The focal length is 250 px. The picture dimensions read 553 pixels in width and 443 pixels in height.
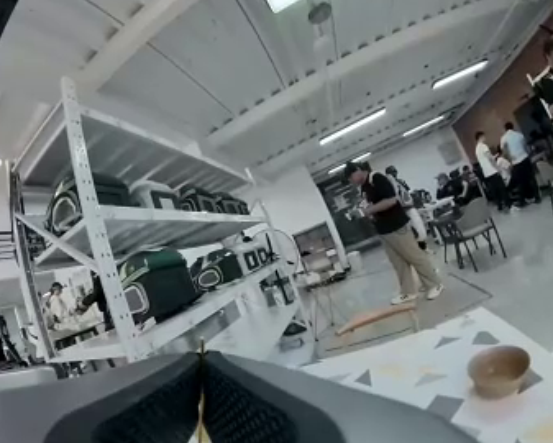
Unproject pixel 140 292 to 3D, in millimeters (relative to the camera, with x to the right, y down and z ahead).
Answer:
(-483, 263, 777)

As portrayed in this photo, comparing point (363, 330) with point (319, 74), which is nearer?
point (363, 330)

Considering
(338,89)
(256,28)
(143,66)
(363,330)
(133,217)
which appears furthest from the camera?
(338,89)

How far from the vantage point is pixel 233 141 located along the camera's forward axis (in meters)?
3.800

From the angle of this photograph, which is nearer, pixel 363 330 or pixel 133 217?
pixel 133 217

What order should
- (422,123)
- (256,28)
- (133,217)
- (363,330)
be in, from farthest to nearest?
(422,123) > (363,330) > (256,28) > (133,217)

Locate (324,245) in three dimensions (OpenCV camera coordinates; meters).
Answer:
(1.017, 0.498, 5.358)

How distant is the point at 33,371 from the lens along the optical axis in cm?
11.2

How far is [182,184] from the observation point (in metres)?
1.811

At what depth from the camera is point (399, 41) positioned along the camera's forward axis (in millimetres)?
2650

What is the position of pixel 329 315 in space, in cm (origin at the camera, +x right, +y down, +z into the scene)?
(73.8, 125.0, 327.2)

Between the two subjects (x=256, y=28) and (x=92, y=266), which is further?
(x=256, y=28)

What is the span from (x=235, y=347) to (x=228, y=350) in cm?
5.0

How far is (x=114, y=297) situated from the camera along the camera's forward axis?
21.71 inches

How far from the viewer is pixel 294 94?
2.988 m

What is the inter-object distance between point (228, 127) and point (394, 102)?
3.456 metres

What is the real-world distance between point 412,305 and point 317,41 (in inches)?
84.69

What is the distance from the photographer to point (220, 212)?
5.495 feet

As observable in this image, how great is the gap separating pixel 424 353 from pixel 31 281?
1411mm

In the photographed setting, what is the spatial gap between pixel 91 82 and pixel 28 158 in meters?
1.019

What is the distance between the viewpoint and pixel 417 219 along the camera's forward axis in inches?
113.80

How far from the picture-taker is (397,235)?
280.0 cm

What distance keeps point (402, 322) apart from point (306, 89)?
2829mm
